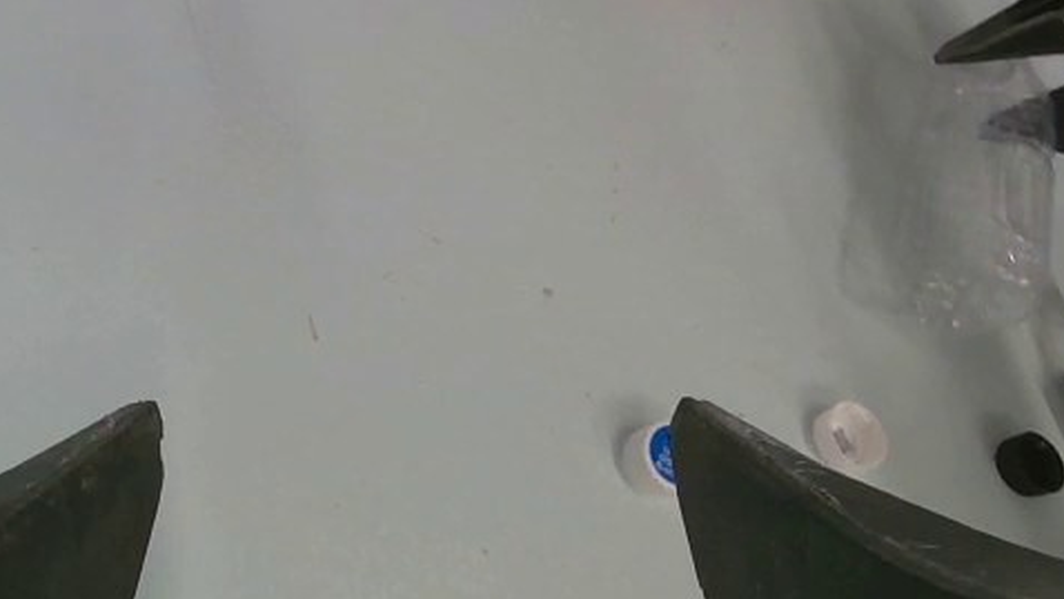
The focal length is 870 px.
(1) After the black cap near (1029, 462) and the small white cap near (851, 442) trade places, the black cap near (1029, 462) ends up on which side of where it started in the image, right or left?
Solution: Left.
(2) If the black cap near (1029, 462) and the small white cap near (851, 442) traded places in a tray, with the small white cap near (851, 442) moving to where the black cap near (1029, 462) is, which way in the image would the small white cap near (851, 442) move, left or right?
Solution: Right.
